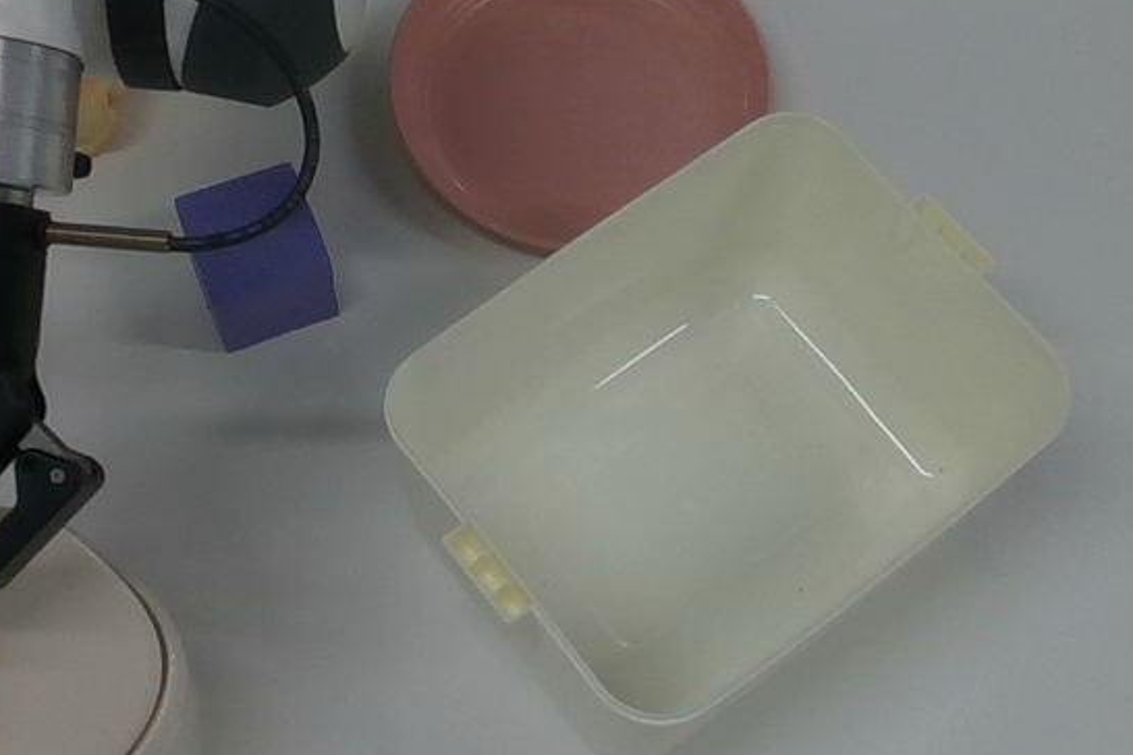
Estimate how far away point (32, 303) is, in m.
0.63
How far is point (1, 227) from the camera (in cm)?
61.0
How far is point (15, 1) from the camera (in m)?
0.60
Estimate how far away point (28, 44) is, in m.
0.60
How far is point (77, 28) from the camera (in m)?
0.63
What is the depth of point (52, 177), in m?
0.63
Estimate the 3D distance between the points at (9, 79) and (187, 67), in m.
0.11
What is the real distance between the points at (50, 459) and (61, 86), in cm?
12.5
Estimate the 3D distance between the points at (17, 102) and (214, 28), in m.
0.10
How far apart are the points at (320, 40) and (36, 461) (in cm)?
19.5
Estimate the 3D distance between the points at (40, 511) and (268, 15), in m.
0.20
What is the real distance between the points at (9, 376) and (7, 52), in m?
0.11
